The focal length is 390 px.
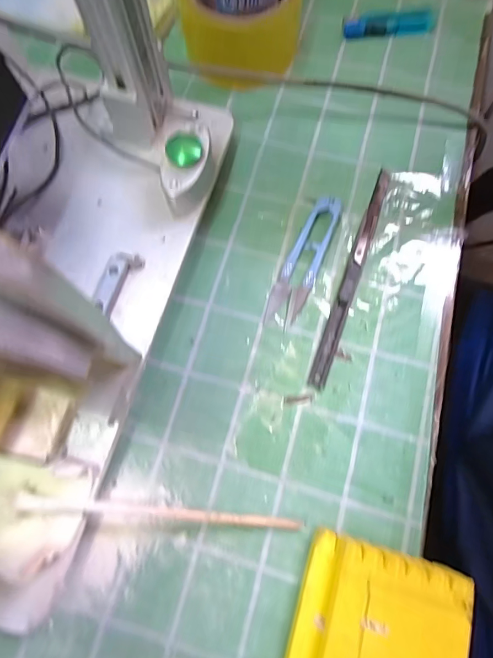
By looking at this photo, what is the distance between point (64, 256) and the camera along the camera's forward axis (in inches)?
10.12

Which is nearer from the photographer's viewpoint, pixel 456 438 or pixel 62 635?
pixel 62 635

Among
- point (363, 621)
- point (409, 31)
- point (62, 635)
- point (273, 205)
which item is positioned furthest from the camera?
point (409, 31)

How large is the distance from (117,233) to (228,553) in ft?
0.699

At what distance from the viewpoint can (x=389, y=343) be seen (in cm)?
26.0

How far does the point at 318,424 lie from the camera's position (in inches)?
9.65

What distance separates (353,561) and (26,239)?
277 millimetres

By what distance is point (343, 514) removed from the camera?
230 mm

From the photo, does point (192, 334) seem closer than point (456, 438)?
Yes

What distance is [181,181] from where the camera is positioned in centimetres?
24.5

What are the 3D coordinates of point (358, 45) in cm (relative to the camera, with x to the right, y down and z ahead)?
(9.7, -24.6, 33.5)

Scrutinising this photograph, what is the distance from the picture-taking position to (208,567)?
8.76 inches

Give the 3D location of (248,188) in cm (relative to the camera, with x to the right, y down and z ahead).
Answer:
(0.1, -10.7, 29.5)

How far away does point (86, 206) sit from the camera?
268mm

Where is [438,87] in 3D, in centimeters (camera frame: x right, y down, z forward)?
(16.0, -20.1, 32.2)

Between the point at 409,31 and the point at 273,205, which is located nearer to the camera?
the point at 273,205

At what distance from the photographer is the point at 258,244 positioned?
28.2cm

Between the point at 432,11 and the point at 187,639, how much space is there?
1.640 feet

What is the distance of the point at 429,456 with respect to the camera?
0.239 m

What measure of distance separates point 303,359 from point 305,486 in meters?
0.078

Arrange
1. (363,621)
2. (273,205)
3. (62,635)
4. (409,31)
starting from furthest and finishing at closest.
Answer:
(409,31) → (273,205) → (62,635) → (363,621)

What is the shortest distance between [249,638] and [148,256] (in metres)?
0.232

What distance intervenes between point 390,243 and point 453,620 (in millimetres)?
225
